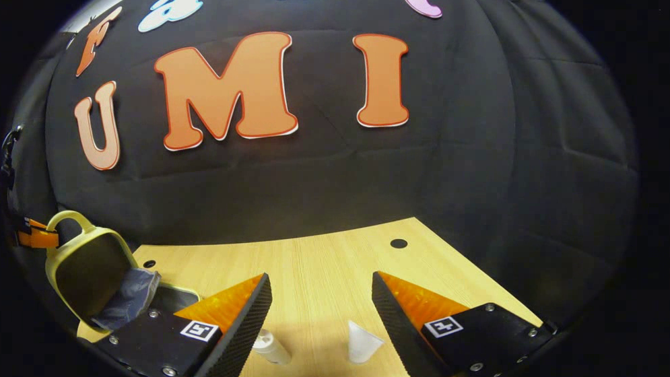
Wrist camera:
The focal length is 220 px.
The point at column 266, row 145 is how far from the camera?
50.4 cm
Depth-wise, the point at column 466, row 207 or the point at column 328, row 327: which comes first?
the point at column 328, row 327
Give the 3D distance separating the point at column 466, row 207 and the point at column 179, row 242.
102.0 cm
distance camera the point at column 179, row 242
56.9 cm
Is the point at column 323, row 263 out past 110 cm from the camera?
no
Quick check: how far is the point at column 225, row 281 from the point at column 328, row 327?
30.8 cm
